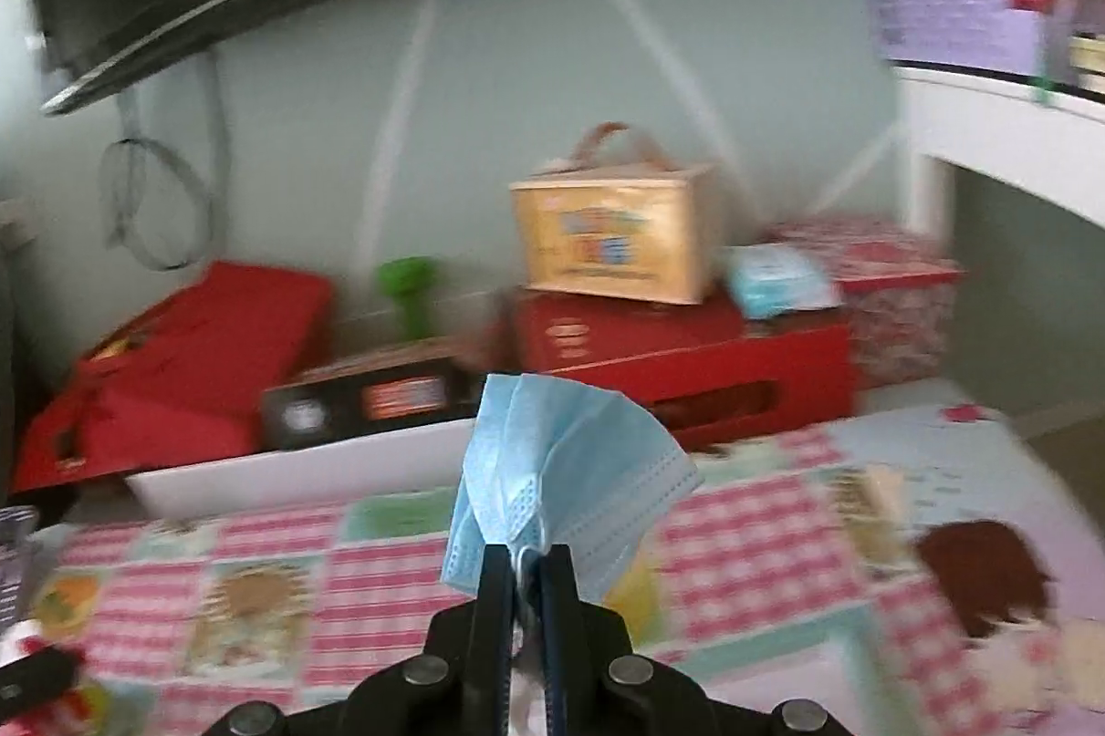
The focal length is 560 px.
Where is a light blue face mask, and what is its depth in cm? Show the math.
Pixel: (571, 463)
Edge pixels: (463, 475), (660, 516)
Apparent size = sqrt((660 - 463)^2 + (516 - 475)^2) = 201 px
Physical size: about 4.8 cm
Depth = focal length * physical size / apparent size = 560 * 4.8 / 201 = 13.4 cm
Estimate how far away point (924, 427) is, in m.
0.395
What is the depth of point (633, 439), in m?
0.140
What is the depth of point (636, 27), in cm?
55.0
